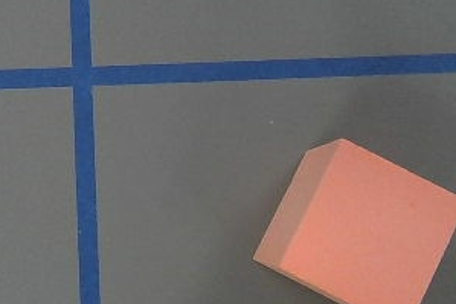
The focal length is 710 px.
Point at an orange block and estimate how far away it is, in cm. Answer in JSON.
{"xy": [360, 229], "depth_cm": 29.8}
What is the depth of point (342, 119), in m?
0.364
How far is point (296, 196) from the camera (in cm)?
33.0
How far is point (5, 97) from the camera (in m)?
0.361
